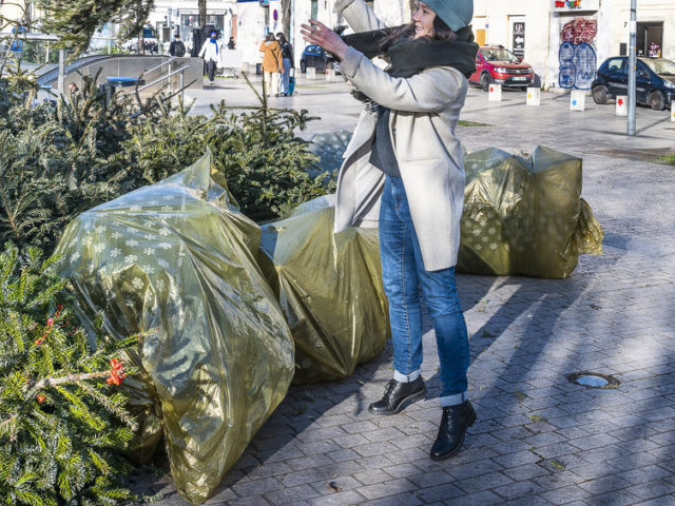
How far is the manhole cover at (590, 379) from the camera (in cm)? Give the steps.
Opposite edges: (568, 380), (619, 380)
Real size ~ 26.4 cm
Size in the image = 619 - 568 = 51 px
Focal length ~ 950 px
Depth = focal length * real size / size in the image = 950 * 26.4 / 51 = 491.8 cm
